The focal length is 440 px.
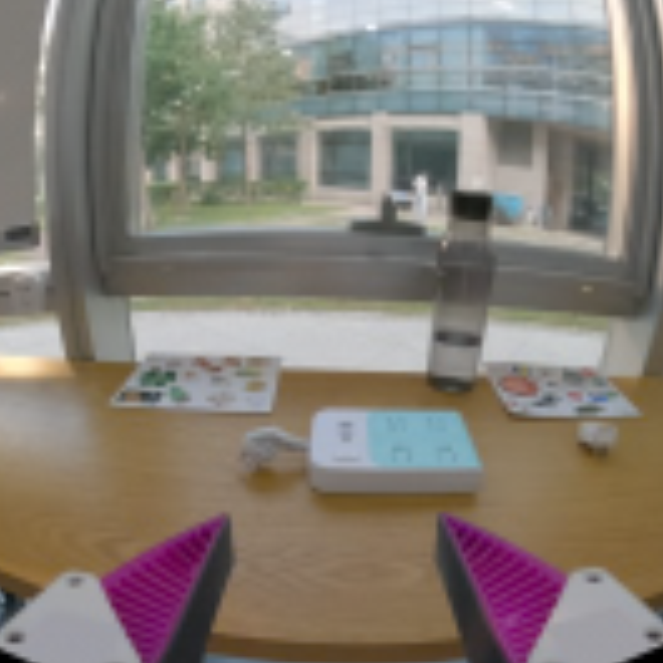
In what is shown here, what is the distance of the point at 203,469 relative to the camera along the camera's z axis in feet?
1.29

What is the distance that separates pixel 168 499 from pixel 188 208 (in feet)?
1.55

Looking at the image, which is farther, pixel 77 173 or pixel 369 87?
pixel 369 87

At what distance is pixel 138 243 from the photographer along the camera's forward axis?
2.099 ft

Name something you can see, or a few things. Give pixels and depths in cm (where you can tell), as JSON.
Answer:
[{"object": "wooden tabletop", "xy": [67, 469], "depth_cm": 37.1}, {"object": "window", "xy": [394, 42]}, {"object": "power strip", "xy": [399, 449], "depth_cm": 38.5}]

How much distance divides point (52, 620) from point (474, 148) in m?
0.71

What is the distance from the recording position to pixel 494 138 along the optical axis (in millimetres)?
606

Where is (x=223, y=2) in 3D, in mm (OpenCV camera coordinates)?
(-169, -527, 534)

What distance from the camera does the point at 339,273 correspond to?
63.2 centimetres

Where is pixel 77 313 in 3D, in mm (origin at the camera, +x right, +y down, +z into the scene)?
(-385, -31, 590)

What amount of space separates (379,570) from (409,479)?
9.3cm

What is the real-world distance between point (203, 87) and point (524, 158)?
51.6 cm

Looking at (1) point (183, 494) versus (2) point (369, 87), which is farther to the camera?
(2) point (369, 87)

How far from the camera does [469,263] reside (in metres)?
0.49

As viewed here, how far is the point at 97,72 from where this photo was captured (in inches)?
19.85

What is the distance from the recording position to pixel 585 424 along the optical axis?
435 millimetres

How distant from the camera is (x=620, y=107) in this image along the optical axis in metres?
0.55

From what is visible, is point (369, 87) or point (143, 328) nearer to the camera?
point (369, 87)
